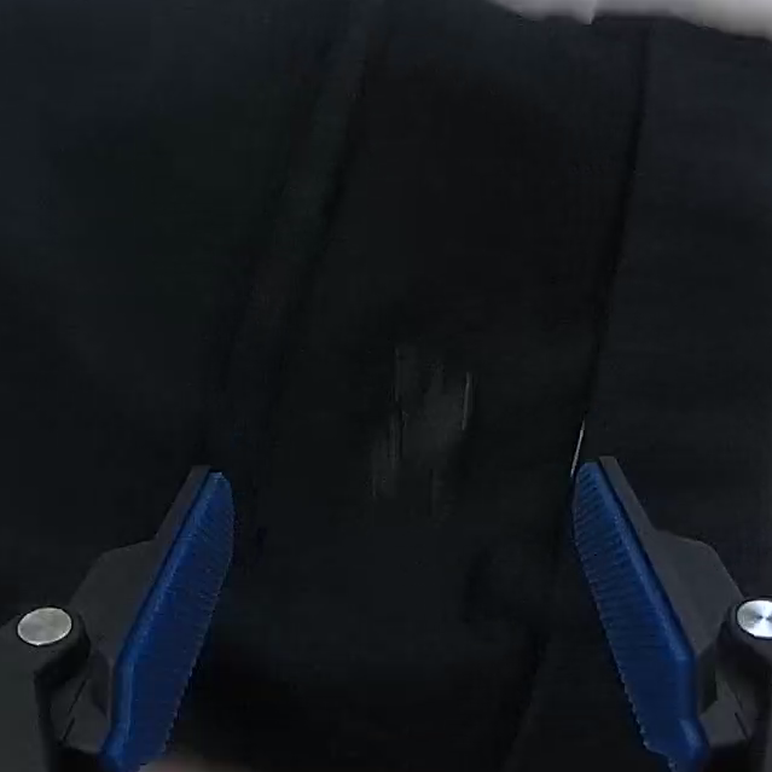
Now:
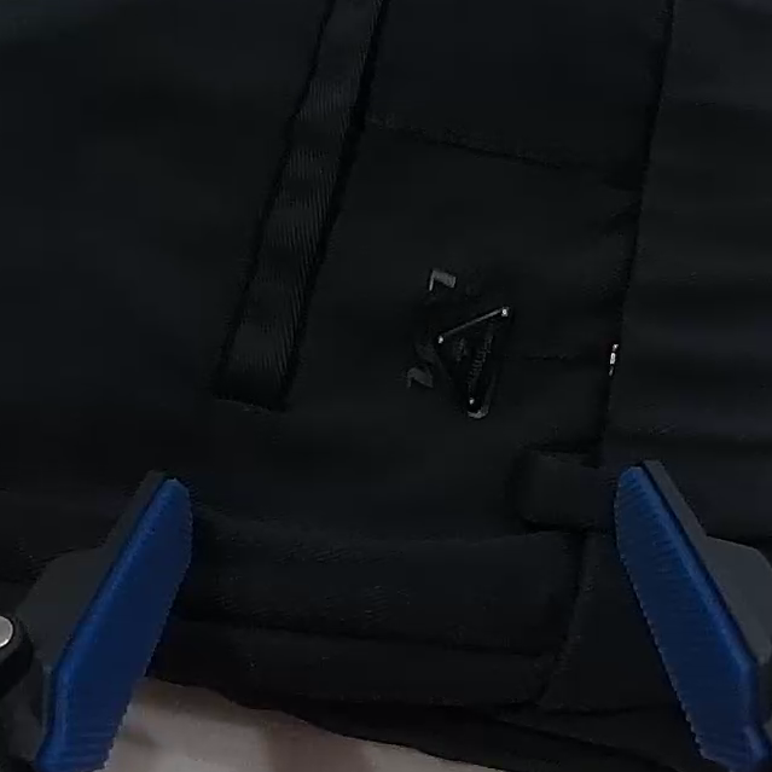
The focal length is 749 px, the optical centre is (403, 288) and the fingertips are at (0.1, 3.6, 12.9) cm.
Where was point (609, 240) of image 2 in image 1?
[577, 336]
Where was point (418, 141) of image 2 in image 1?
[392, 240]
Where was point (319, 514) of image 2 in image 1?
[285, 600]
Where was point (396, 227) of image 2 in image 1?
[369, 321]
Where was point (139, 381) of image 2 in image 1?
[121, 461]
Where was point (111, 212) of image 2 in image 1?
[92, 296]
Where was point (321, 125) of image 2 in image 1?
[298, 221]
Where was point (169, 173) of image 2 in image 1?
[145, 263]
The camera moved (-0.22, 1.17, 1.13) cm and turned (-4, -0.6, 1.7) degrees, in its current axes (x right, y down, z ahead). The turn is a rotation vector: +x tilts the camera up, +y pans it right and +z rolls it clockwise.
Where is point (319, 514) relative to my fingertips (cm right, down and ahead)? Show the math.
Same point in image 1: (285, 600)
Lens distortion: too large to triangulate
Estimated depth ~ 12.5 cm
Right of the camera ~ -1.5 cm
Down from the camera ~ 3.9 cm
Offset = (right, down, depth) - fingertips = (-1.5, 3.9, 12.5) - (0.1, 3.6, 12.9) = (-1.6, 0.3, -0.4) cm
Between the fingers? yes
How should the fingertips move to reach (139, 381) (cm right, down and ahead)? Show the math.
Same point in image 1: (121, 461)
Lens distortion: too large to triangulate
Estimated depth ~ 13.3 cm
Right of the camera ~ -4.9 cm
Down from the camera ~ 1.7 cm
Offset = (right, down, depth) - fingertips = (-4.9, 1.7, 13.3) - (0.1, 3.6, 12.9) = (-5.0, -1.9, 0.4) cm
Between the fingers? no
